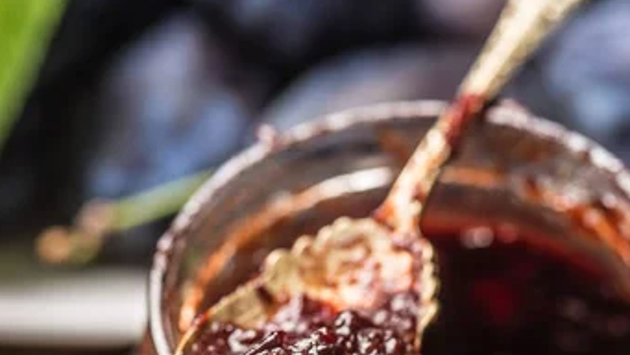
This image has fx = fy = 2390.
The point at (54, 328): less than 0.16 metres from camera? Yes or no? no
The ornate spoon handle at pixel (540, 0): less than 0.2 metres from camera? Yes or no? no
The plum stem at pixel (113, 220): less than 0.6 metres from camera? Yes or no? yes
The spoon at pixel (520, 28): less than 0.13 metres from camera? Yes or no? no
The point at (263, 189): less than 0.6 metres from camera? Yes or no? yes
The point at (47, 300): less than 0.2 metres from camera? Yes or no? no
